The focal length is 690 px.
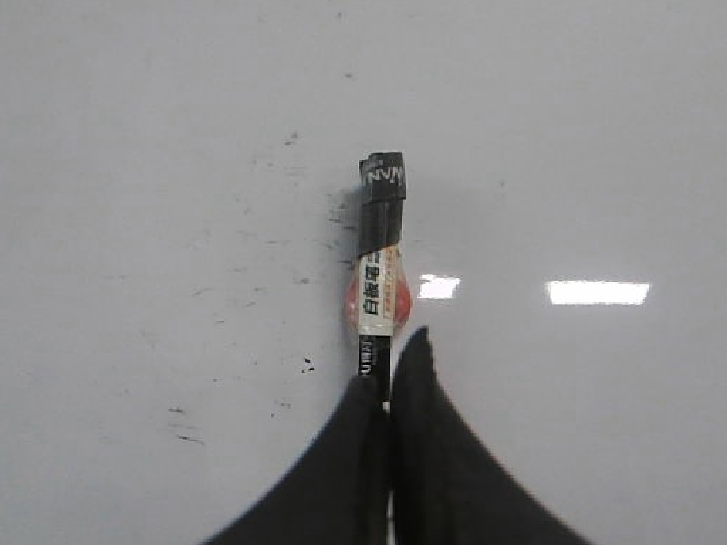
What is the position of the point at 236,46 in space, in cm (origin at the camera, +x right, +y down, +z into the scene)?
(-6.1, -10.9, 33.9)

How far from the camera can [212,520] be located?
0.321m

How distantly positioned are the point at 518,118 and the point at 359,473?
277 mm

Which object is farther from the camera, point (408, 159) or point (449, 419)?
point (408, 159)

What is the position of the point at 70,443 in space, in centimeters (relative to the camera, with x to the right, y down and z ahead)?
(-13.2, 7.7, 32.5)

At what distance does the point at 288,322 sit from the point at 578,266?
0.140 metres

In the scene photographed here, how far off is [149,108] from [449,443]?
28.6 centimetres

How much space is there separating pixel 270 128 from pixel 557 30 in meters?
0.148

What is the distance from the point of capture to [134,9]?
0.341 metres

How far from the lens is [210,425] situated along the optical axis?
0.324 m

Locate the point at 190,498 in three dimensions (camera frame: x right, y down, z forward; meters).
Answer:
(-0.078, 0.102, 0.322)

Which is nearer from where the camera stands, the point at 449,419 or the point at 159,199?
the point at 449,419

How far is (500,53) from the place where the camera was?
1.109 ft

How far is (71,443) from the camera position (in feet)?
1.066

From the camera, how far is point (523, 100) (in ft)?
1.102

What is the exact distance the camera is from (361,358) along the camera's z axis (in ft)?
0.976

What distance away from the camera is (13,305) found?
0.330m

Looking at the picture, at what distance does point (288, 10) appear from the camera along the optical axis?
340 millimetres

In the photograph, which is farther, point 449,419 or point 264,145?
point 264,145

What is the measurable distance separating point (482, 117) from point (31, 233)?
219 mm

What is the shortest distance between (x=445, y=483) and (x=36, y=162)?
30.9 cm
